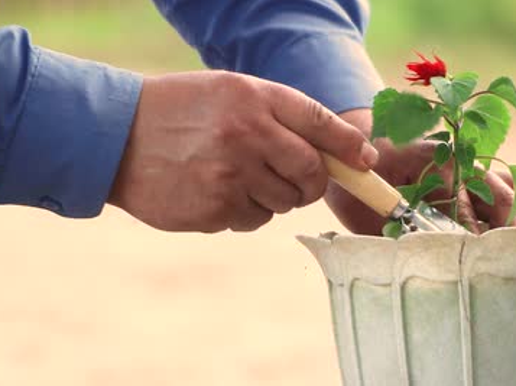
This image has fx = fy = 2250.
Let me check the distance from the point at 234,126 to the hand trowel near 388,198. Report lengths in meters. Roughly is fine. My estimate is 0.12 meters.
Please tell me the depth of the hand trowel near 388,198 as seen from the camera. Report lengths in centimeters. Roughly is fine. The depth is 150 centimeters.
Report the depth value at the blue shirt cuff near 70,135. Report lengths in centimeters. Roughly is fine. Around 156 centimeters.
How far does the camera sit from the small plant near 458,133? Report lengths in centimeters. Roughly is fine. Roughly 150 centimeters.
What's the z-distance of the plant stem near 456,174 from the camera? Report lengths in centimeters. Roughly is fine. Roughly 150 centimeters.
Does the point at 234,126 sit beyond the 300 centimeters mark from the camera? no
